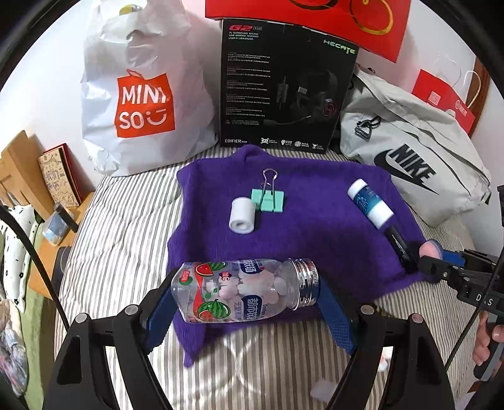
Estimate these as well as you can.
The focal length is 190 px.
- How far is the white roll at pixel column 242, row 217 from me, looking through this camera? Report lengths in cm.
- About 21.3 centimetres
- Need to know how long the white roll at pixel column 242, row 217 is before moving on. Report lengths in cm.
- About 4.3 centimetres
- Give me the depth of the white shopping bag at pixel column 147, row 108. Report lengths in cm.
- About 18.4 centimetres
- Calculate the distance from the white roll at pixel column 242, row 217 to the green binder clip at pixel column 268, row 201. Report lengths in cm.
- About 5.2 centimetres
